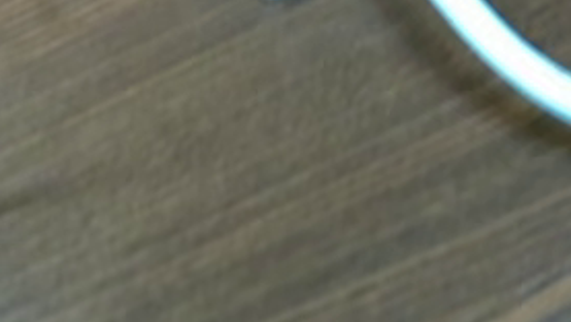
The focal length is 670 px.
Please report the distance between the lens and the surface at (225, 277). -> From the lens, the surface at (225, 277) is about 5.4 in away.
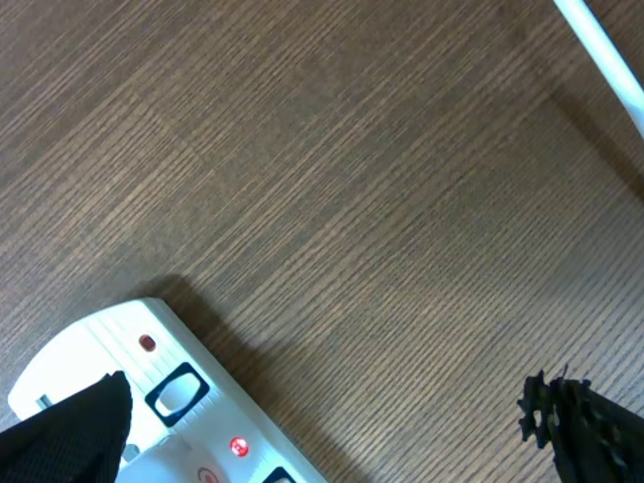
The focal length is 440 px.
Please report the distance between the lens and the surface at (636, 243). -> From the lens, the surface at (636, 243) is about 6.8 in away.
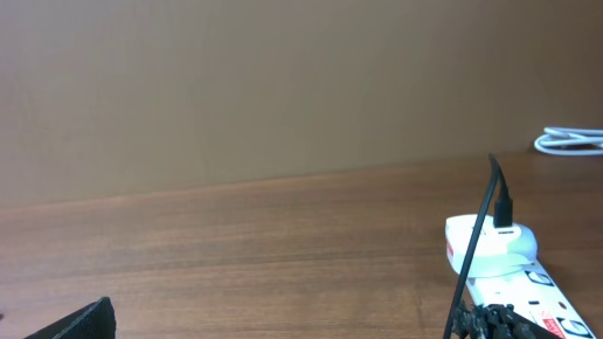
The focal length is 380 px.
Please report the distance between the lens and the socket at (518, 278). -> From the lens, the socket at (518, 278) is about 12.2 in away.
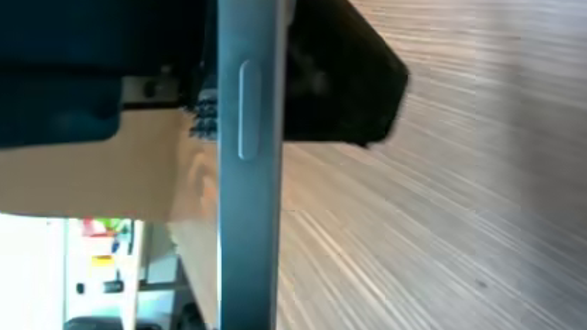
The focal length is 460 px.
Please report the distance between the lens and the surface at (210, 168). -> From the lens, the surface at (210, 168) is about 24.7 in away.
